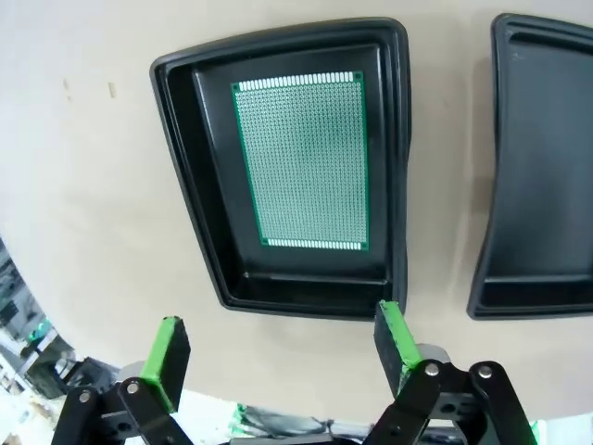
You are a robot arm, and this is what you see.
The spot at pixel (86, 348) sits 471 millimeters from the camera.
The range from the camera to the spot at pixel (242, 175) is 221 millimeters.
Looking through the camera, the spot at pixel (373, 129) is about 184 millimeters away.
The thin green BCB seen at (305, 160) sits 206 millimeters from the camera.
